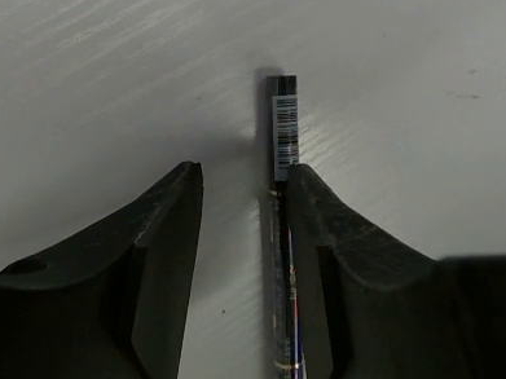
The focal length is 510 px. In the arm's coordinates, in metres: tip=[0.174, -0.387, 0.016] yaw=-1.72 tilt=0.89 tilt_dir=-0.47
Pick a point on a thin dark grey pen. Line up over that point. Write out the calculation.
Thin dark grey pen: pixel (284, 84)
Going straight down, the gripper lands at: (233, 169)
Error right in the image ≈ 0.014 m
Error up in the image ≈ 0.025 m
Image right, in the arm's axes = (cos(yaw), sin(yaw)) = (cos(-1.72), sin(-1.72)) = (-0.149, -0.989)
Image up, in the arm's axes = (-sin(yaw), cos(yaw)) = (0.989, -0.149)
Move = error right * image right + error up * image up = 0.014 * (-0.149, -0.989) + 0.025 * (0.989, -0.149) = (0.023, -0.018) m
Goal = tip + move = (0.174, -0.387) + (0.023, -0.018) = (0.197, -0.405) m
Distance to move = sqrt(0.023^2 + (-0.018)^2) = 0.029 m
Already lined up (within 0.02 m)? 0.029 >= 0.02, so no
